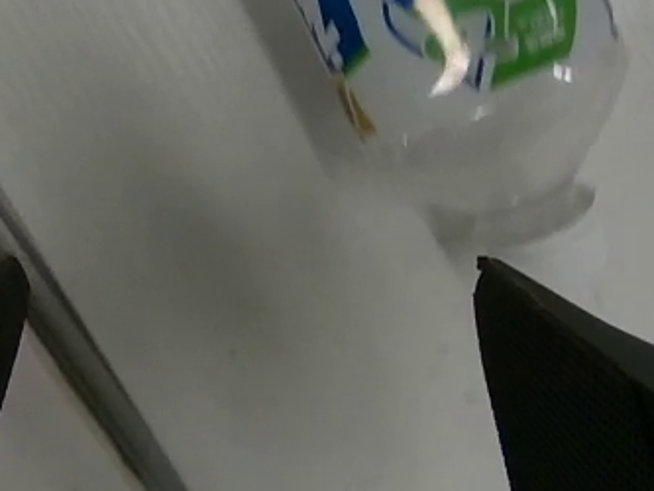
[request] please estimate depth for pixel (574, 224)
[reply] ~238 millimetres
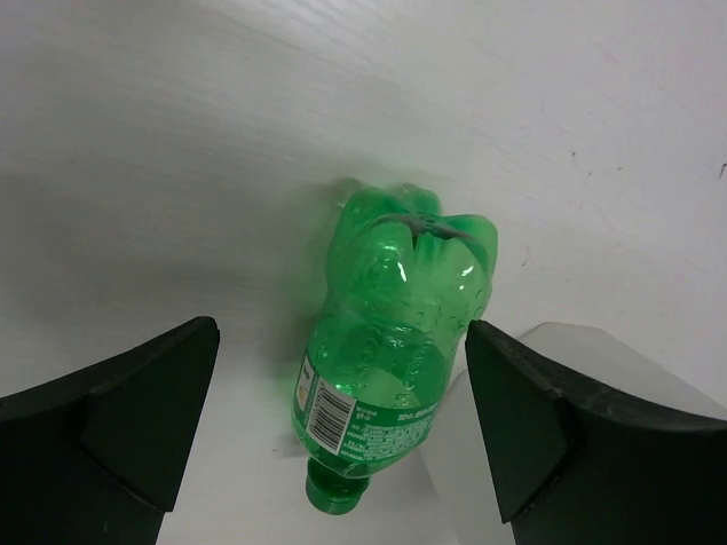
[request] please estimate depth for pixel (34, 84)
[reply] ~119 millimetres
